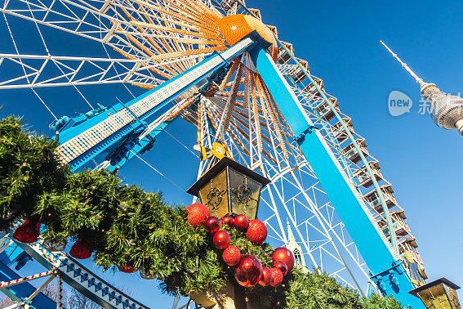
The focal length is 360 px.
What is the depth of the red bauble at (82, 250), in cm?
245.9
